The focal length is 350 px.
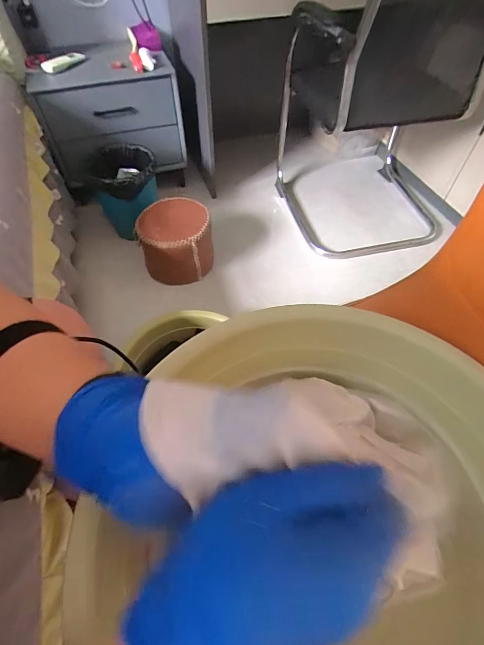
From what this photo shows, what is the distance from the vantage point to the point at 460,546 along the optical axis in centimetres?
32.5

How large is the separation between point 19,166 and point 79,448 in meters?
0.939

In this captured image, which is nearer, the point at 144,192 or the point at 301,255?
the point at 144,192

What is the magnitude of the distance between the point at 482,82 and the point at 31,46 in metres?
1.411

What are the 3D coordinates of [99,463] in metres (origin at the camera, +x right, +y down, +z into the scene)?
(-0.083, 0.083, 0.203)

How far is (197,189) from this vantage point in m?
1.360

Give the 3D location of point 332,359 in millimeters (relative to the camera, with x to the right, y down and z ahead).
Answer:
(114, 46, 436)

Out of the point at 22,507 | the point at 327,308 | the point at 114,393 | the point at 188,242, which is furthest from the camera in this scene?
the point at 188,242

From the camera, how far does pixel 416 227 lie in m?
1.362

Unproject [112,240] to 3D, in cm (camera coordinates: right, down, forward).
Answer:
(-46.3, -29.6, 124.6)

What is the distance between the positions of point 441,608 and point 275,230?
1177 mm

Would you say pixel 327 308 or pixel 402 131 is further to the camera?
pixel 402 131

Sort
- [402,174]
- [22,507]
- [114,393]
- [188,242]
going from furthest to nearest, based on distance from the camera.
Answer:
[402,174] → [188,242] → [22,507] → [114,393]

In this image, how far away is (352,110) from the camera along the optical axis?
97.9 centimetres

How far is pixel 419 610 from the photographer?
30.9 centimetres

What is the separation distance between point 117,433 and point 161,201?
1.021 m

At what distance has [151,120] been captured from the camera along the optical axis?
1129 millimetres

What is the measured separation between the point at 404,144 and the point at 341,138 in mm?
263

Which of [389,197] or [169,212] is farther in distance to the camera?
[389,197]

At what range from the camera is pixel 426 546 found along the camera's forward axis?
32.3 centimetres

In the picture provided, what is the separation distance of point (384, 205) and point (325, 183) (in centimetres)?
26.0

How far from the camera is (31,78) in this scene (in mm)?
1006

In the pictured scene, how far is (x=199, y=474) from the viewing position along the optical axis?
188mm
